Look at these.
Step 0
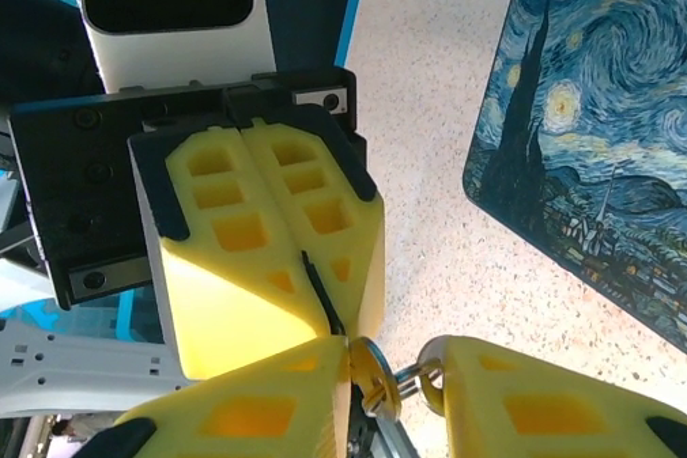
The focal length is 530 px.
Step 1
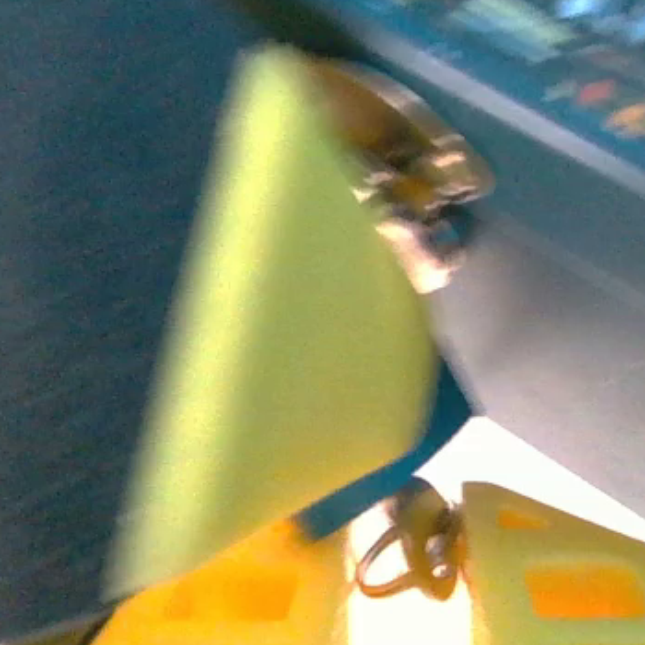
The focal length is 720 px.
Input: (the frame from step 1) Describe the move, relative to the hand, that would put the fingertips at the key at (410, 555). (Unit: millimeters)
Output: Right 0 mm, down 1 mm and back 5 mm.
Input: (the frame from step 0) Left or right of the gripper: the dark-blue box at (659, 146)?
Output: Right.
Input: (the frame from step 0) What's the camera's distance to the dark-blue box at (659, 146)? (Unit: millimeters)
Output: About 181 mm.
